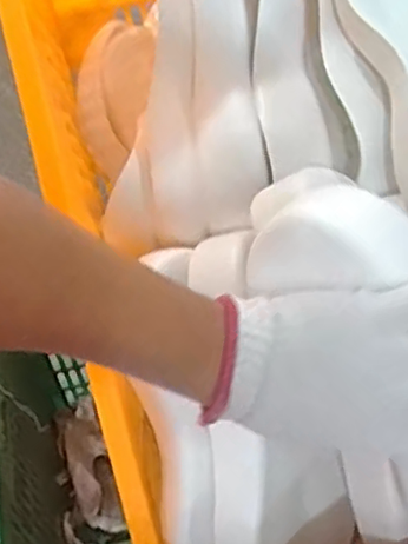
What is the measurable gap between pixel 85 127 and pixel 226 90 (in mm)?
288

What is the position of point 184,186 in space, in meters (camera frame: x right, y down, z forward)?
(-0.016, -0.070, 0.572)

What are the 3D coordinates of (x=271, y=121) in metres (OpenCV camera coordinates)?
(0.055, -0.121, 0.560)

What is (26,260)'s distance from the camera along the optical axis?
30.3 centimetres

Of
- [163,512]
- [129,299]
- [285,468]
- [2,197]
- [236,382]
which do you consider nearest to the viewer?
[2,197]

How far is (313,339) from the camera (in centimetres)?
37.3

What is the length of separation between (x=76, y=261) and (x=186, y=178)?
0.880 ft

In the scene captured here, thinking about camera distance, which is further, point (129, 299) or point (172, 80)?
point (172, 80)

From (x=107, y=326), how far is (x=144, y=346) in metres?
0.023

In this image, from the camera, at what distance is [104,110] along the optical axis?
0.802 m

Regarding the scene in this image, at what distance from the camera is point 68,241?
0.312 meters

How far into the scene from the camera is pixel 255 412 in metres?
0.383

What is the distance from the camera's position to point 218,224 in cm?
56.9

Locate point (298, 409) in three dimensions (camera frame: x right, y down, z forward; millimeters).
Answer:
(53, 76, 381)

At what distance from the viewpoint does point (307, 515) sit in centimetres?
52.6

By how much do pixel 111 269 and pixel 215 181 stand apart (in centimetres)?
25.8

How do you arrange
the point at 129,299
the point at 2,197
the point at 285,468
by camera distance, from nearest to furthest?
the point at 2,197
the point at 129,299
the point at 285,468

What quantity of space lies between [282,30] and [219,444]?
0.334m

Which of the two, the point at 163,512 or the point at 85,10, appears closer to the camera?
the point at 163,512

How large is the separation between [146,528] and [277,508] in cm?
11.2

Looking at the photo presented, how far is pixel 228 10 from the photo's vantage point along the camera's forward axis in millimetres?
567

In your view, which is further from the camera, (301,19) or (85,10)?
(85,10)

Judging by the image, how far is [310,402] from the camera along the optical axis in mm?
379
